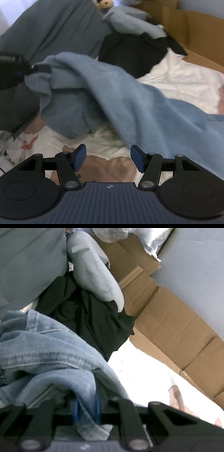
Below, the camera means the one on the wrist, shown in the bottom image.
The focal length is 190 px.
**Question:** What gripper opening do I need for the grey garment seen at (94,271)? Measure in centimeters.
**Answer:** 9.6 cm

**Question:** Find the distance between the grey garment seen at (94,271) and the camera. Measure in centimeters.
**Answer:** 47.5 cm

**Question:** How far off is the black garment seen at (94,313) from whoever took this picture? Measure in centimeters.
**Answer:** 47.1 cm

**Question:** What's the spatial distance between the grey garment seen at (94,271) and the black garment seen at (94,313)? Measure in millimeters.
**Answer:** 119 mm

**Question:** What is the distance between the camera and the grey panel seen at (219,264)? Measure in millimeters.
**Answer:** 501 mm

